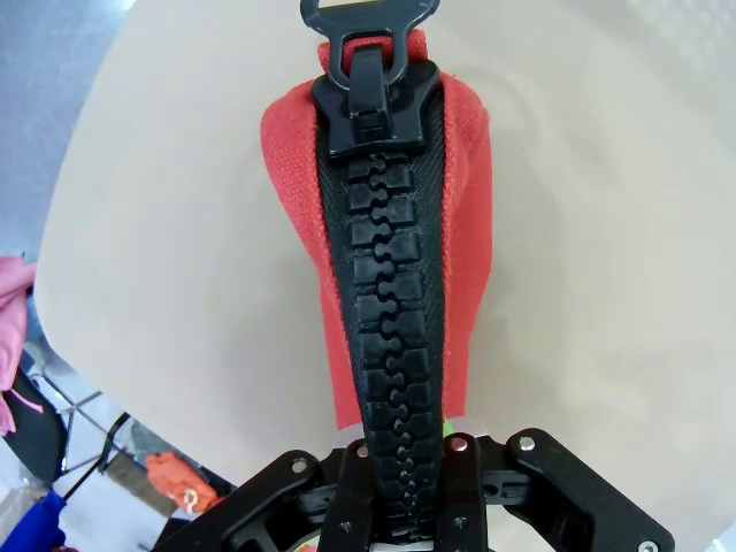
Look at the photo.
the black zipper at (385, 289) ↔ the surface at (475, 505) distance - 5.1 centimeters
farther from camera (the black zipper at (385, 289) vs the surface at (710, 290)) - the surface at (710, 290)
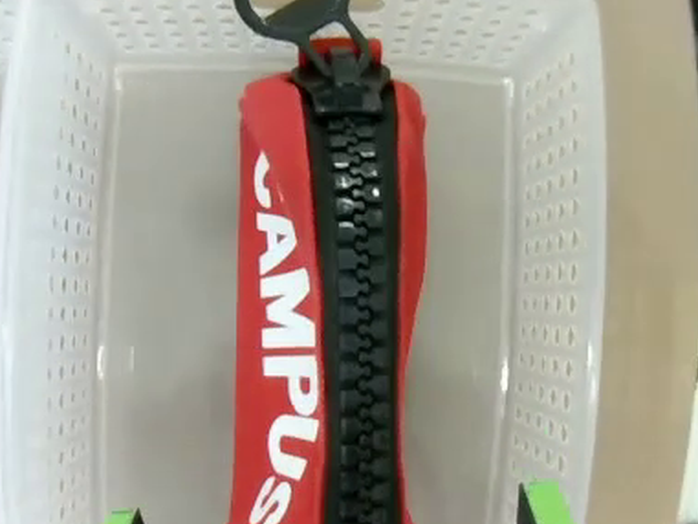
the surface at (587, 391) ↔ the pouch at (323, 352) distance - 10.0 centimeters
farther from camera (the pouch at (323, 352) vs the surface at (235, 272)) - the surface at (235, 272)
